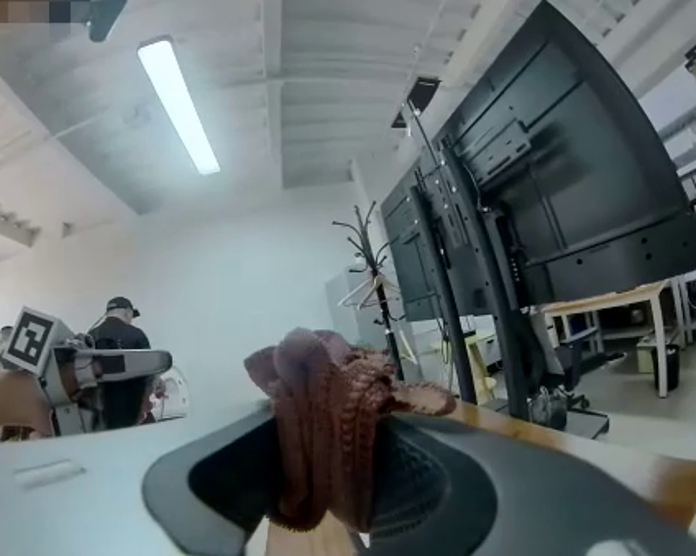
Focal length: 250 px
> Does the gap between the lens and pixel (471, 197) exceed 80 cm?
no
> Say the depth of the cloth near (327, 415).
8.6 cm, roughly.
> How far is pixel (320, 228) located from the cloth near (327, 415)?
It comes to 264.7 cm.
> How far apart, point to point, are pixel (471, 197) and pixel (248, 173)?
It comes to 249.5 cm.
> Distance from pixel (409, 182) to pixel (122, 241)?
Around 293.3 cm.
